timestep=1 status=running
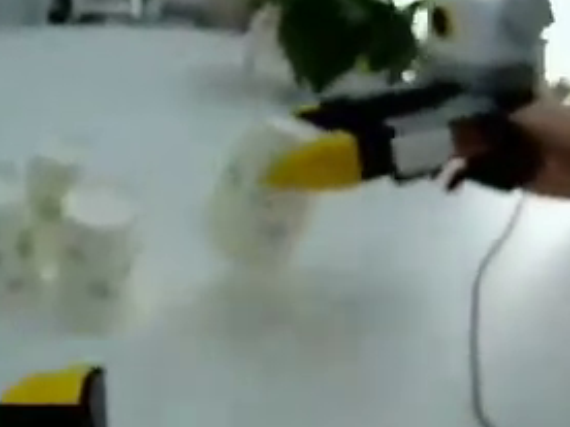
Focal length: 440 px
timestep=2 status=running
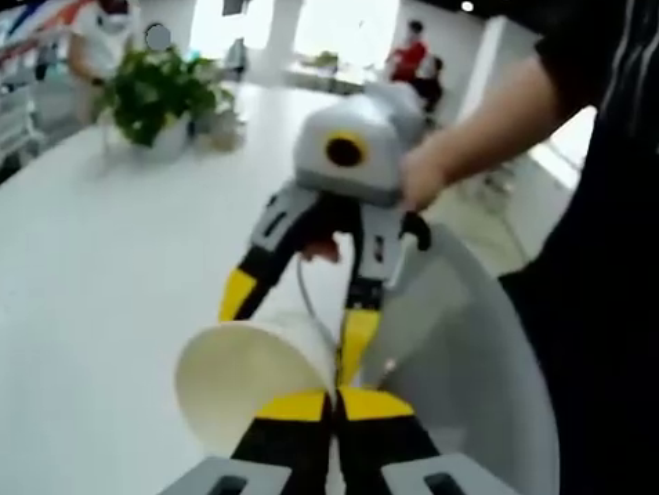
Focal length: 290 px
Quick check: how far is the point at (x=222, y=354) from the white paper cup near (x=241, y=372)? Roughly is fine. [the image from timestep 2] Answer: 10 mm
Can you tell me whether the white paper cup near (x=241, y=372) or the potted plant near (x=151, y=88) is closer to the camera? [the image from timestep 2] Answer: the white paper cup
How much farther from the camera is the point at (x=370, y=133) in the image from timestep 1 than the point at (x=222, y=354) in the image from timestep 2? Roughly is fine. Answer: 121 mm
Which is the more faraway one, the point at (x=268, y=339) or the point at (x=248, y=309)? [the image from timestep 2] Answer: the point at (x=248, y=309)
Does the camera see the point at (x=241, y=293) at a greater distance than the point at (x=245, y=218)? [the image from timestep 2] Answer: no
